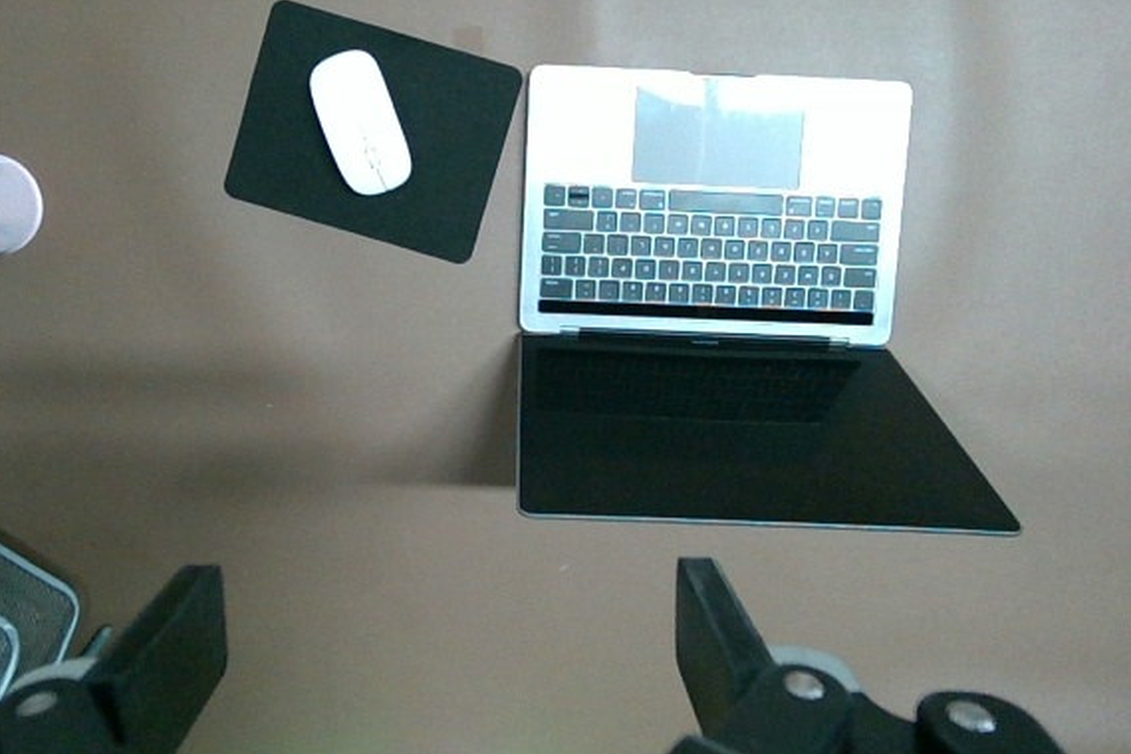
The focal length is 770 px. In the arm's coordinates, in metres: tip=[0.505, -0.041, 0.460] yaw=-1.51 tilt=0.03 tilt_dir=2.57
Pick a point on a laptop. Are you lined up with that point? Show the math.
Laptop: pixel (709, 377)
Spot straight below the gripper: (498, 302)
Error right in the picture ≈ 0.158 m
Error up in the picture ≈ -0.054 m
Picture right, in the arm's axes = (cos(yaw), sin(yaw)) = (cos(-1.51), sin(-1.51)) = (0.061, -0.998)
Picture up, in the arm's axes = (-sin(yaw), cos(yaw)) = (0.998, 0.061)
Move = error right * picture right + error up * picture up = 0.158 * (0.061, -0.998) + (-0.054) * (0.998, 0.061) = (-0.044, -0.161) m
New position = tip + move = (0.505, -0.041) + (-0.044, -0.161) = (0.461, -0.202) m
Distance to move = sqrt((-0.044)^2 + (-0.161)^2) = 0.167 m
Lined up (within 0.02 m)? 0.167 >= 0.02, so no
